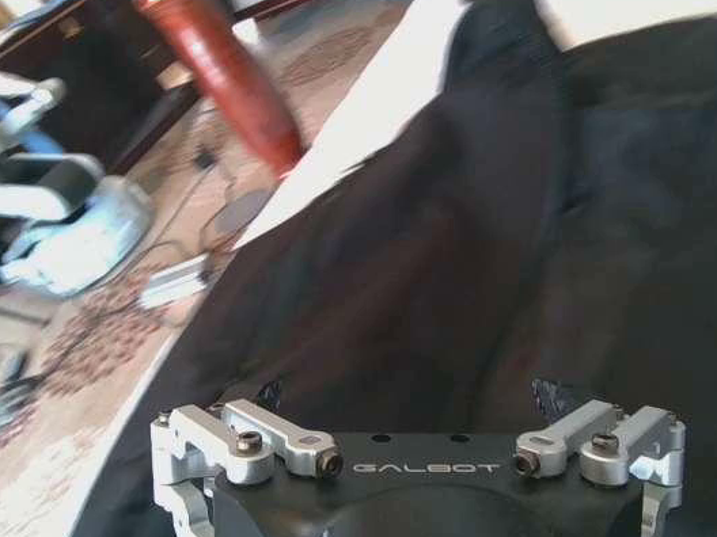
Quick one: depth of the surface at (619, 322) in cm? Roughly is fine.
28 cm from the camera.

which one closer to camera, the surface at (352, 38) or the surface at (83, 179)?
The surface at (83, 179) is nearer.

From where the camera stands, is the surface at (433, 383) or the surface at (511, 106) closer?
The surface at (433, 383), it seems.

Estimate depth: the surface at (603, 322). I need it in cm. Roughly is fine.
Close to 28 cm.

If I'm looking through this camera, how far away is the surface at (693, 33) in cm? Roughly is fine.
Depth: 39 cm.

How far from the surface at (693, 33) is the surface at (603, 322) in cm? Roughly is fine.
About 27 cm apart.

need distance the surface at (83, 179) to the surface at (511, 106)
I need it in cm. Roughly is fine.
Roughly 205 cm.

